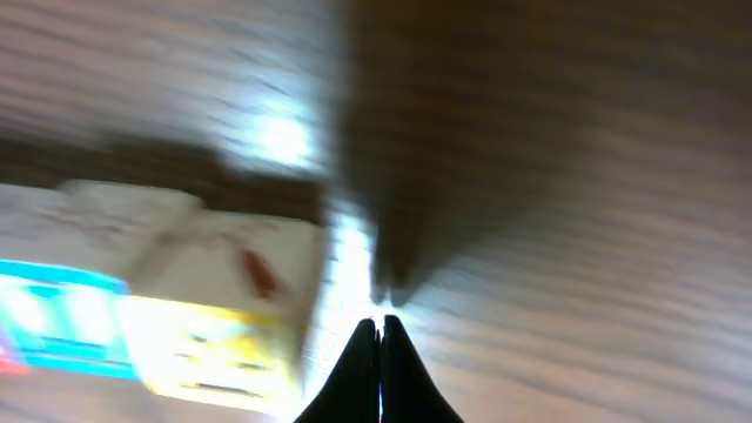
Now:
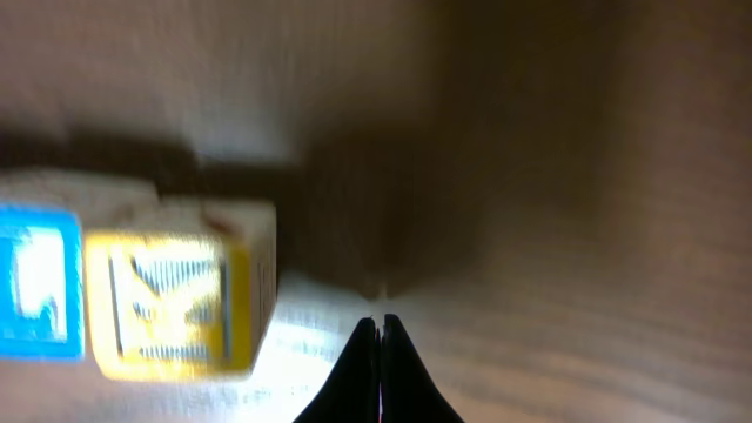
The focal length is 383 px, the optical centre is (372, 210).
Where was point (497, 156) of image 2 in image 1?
[586, 158]
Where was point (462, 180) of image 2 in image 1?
[535, 186]
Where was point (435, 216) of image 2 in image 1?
[497, 226]
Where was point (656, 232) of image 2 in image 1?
out of view
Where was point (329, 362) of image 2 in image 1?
hidden
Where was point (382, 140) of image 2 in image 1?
[434, 142]
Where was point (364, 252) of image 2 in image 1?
[413, 260]
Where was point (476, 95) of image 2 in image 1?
[566, 80]
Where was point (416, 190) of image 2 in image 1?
[475, 198]
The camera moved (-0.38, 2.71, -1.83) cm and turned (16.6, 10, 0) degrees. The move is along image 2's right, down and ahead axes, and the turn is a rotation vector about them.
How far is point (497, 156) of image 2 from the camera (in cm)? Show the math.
In image 1: (586, 158)
Lens distortion: small
Corrected for the turn = (586, 158) rotated by (-16.6, -10, 0) degrees = (506, 270)
Shift in y = 270 - 156 = 114 px
Pixels from centre = 270 - 210 = 60 px
Depth = (focal length × move down - pixels from centre × move ahead) / shift = (383 × 2.71 - 60 × (-1.83)) / 114 = (1037.93 - (-109.8)) / 114 = 1147.73 / 114 = 10.1 cm
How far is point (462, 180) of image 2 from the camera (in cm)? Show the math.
In image 1: (535, 186)
Lens distortion: small
Corrected for the turn = (535, 186) rotated by (-16.6, -10, 0) degrees = (463, 297)
Shift in y = 297 - 180 = 117 px
Pixels from centre = 297 - 210 = 87 px
Depth = (focal length × move down - pixels from centre × move ahead) / shift = (383 × 2.71 - 87 × (-1.83)) / 117 = (1037.93 - (-159.21)) / 117 = 1197.14 / 117 = 10.2 cm
